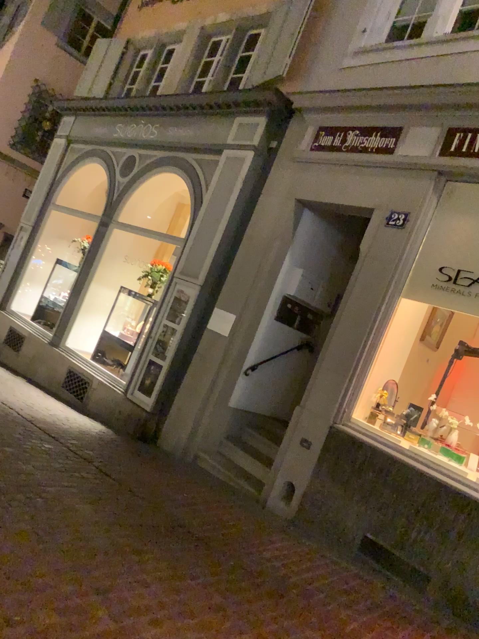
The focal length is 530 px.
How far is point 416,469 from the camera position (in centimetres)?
410

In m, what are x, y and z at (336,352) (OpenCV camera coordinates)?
(0.91, 0.36, 4.89)

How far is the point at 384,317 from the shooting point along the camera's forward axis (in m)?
4.77

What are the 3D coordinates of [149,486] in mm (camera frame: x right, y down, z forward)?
(-760, 1484, 4508)

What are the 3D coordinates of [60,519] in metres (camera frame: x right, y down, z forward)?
(-1.08, 1.25, 3.19)

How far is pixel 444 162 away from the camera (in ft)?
15.2

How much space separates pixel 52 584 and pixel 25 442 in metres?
2.27

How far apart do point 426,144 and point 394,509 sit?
318 cm

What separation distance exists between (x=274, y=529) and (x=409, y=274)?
250 centimetres

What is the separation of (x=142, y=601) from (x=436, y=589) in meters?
2.28

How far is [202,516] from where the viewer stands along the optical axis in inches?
165

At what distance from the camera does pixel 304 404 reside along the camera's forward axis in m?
4.93

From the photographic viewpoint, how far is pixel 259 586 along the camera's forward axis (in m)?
3.25

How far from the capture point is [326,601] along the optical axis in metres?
3.34

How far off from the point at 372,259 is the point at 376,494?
2076mm

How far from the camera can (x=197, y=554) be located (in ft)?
11.2

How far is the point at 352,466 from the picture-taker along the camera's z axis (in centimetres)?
445
